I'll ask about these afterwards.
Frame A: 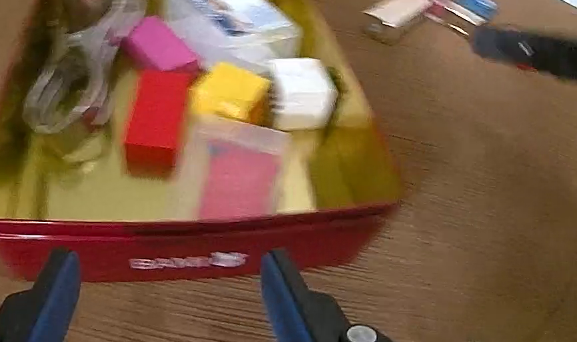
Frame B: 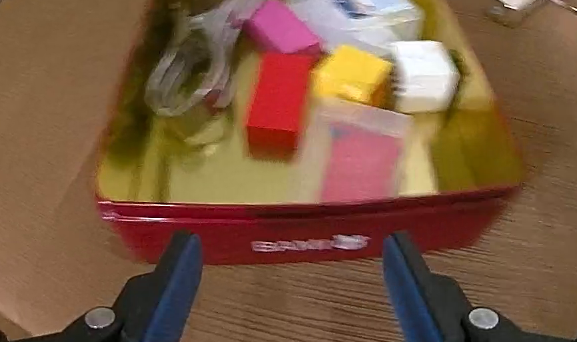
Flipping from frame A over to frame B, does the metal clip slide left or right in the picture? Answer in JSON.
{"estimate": "right"}

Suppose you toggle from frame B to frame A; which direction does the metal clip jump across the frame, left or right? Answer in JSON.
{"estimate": "left"}

